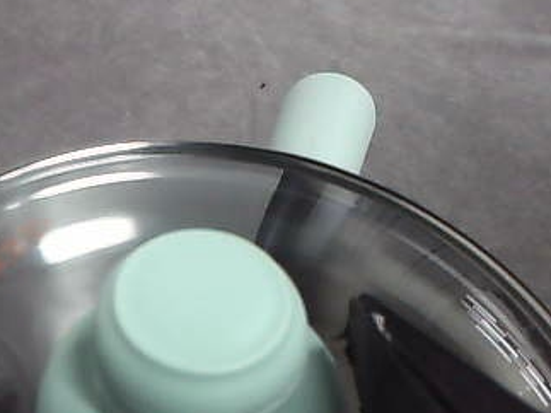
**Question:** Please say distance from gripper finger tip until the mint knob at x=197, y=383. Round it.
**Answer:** My estimate: 2 centimetres.

